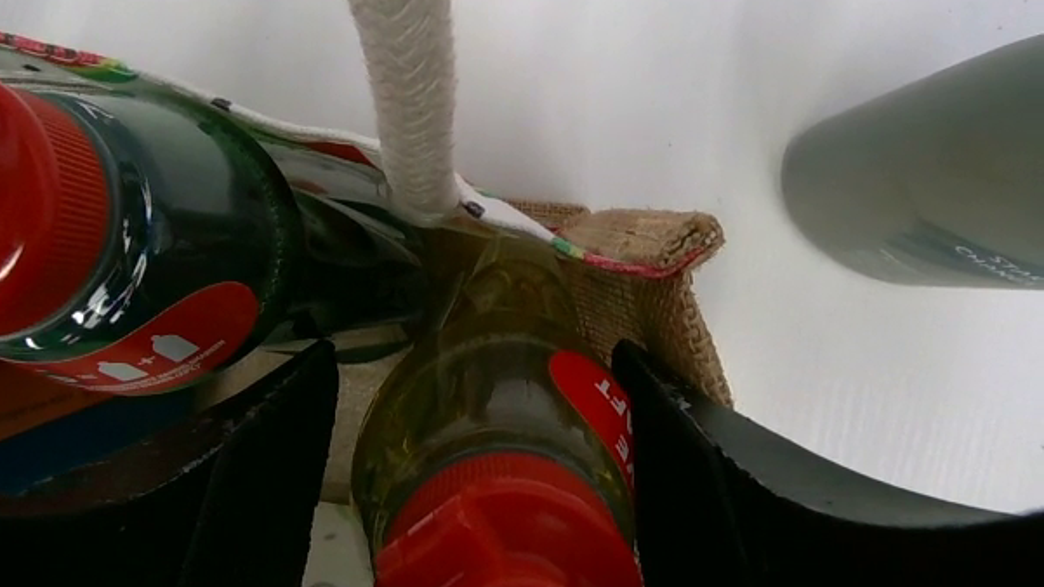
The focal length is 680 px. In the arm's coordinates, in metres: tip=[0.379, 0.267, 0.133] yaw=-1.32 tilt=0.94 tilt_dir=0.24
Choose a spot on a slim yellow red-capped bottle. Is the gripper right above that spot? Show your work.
Slim yellow red-capped bottle: at (497, 532)
Going straight down, the gripper lands at: (470, 349)
Gap right in the image ~ 0.003 m
Gap up in the image ~ -0.014 m
Image right, in the arm's axes = (cos(yaw), sin(yaw)) = (cos(-1.32), sin(-1.32)) = (0.248, -0.969)
Image up, in the arm's axes = (-sin(yaw), cos(yaw)) = (0.969, 0.248)
Move = gap right * image right + gap up * image up = 0.003 * (0.248, -0.969) + (-0.014) * (0.969, 0.248) = (-0.013, -0.006) m
New position = tip + move = (0.379, 0.267) + (-0.013, -0.006) = (0.366, 0.261) m
Distance to move = sqrt((-0.013)**2 + (-0.006)**2) = 0.014 m
Lined up (within 0.02 m)? 0.014 < 0.02, so yes
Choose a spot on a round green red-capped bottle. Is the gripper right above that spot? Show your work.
Round green red-capped bottle: at (98, 235)
Going straight down, the gripper lands at: (470, 349)
Gap right in the image ~ -0.045 m
Gap up in the image ~ 0.019 m
Image right, in the arm's axes = (cos(yaw), sin(yaw)) = (cos(-1.32), sin(-1.32)) = (0.248, -0.969)
Image up, in the arm's axes = (-sin(yaw), cos(yaw)) = (0.969, 0.248)
Move = gap right * image right + gap up * image up = -0.045 * (0.248, -0.969) + 0.019 * (0.969, 0.248) = (0.007, 0.048) m
New position = tip + move = (0.379, 0.267) + (0.007, 0.048) = (0.386, 0.315) m
Distance to move = sqrt(0.007**2 + 0.048**2) = 0.049 m
Lined up (within 0.02 m)? 0.049 >= 0.02, so no
